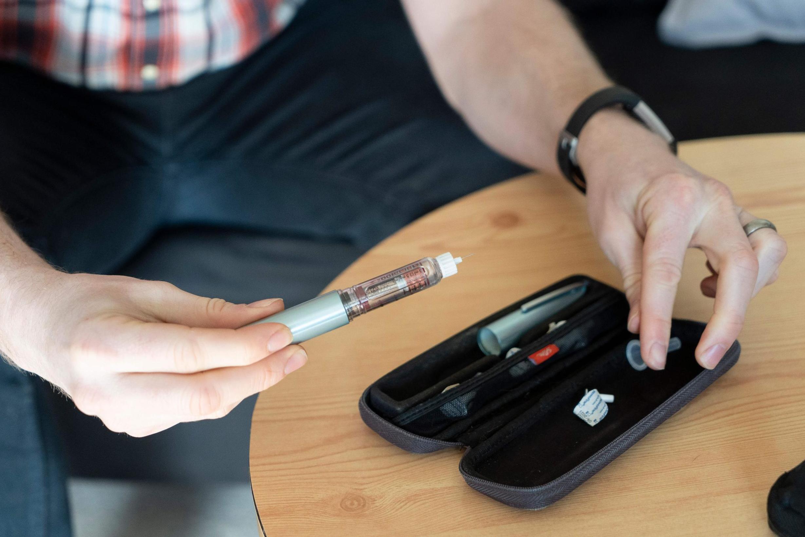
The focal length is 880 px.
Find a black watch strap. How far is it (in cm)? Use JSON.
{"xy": [588, 113], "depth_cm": 59.5}
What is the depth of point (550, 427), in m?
0.465
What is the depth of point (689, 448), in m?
0.454
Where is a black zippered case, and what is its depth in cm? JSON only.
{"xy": [536, 398], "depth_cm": 48.3}
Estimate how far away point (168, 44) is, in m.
0.792
